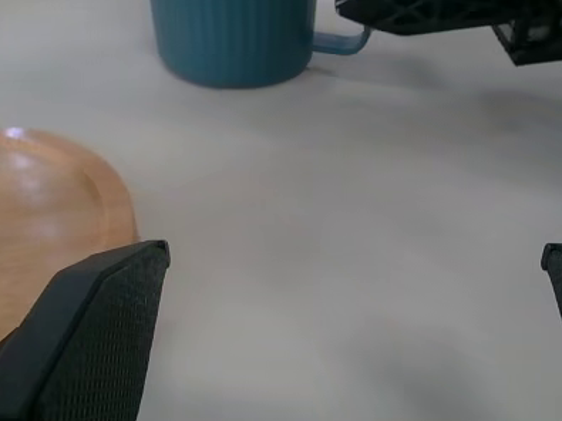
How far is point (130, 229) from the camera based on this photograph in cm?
17.9

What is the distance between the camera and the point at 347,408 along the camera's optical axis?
5.66 inches

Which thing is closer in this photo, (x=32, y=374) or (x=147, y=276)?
(x=32, y=374)

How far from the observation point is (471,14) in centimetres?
21.8

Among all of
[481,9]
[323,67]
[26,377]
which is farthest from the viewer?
[323,67]

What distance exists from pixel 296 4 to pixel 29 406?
218 mm

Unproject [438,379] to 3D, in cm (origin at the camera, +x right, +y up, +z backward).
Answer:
(4.3, -4.6, -14.9)

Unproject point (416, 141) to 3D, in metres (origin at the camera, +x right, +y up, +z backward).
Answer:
(0.057, 0.029, -0.235)

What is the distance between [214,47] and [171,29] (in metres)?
0.022

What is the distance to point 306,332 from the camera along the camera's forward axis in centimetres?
16.2

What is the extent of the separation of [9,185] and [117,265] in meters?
0.133

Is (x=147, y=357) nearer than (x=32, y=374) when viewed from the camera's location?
No

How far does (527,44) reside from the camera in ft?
0.733

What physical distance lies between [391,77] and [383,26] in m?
0.049

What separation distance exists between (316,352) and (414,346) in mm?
28

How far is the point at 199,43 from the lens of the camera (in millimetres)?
247

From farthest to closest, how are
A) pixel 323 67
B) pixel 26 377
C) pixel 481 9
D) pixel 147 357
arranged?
1. pixel 323 67
2. pixel 481 9
3. pixel 147 357
4. pixel 26 377

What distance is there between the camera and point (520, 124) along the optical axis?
0.246 meters

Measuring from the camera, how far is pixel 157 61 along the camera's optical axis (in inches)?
11.10

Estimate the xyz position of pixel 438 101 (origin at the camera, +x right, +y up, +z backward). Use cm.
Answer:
(7.4, 5.1, -25.9)

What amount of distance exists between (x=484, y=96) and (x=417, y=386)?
0.542ft

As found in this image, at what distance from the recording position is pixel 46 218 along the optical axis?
186 millimetres

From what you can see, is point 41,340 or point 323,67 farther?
point 323,67
